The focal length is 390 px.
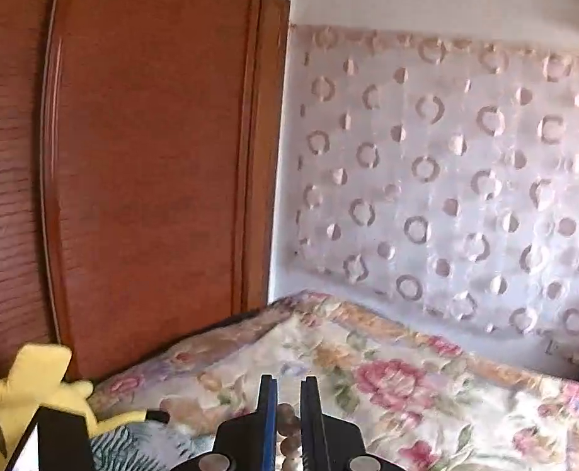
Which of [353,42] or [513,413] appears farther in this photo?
[353,42]

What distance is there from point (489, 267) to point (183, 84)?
1.61 metres

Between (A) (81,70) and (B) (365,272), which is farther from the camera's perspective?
(B) (365,272)

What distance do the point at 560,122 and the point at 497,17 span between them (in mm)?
620

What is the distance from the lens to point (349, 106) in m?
2.08

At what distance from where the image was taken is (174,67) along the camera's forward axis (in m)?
1.01

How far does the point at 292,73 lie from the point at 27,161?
5.961ft

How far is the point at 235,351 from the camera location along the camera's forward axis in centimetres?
108.3

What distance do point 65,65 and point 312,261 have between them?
72.67 inches

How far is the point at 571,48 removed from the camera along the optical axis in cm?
136.6

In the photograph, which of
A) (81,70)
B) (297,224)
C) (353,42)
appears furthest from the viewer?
(297,224)

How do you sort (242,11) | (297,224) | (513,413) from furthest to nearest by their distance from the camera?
(297,224), (242,11), (513,413)

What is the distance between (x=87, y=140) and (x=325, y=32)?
1.72m

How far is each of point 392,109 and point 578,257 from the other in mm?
1213

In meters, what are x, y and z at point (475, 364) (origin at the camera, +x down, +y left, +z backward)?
(0.423, -0.643, -1.165)

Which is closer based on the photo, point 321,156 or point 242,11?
point 242,11

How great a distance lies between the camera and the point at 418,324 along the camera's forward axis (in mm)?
2030

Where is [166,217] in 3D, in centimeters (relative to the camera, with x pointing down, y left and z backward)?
(-6.0, 36.3, -110.8)

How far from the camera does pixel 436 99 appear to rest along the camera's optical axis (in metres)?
1.81

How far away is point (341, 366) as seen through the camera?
44.63 inches

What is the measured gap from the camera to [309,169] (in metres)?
2.29

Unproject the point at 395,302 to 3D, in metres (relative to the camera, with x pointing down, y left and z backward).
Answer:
(0.364, -0.597, -2.094)

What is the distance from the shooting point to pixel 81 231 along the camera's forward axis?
2.858 ft
